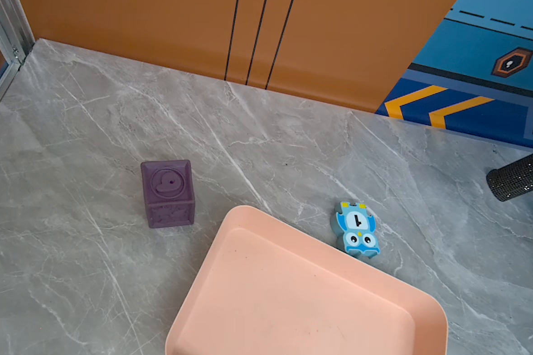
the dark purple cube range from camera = 34.0cm
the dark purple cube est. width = 5.3cm
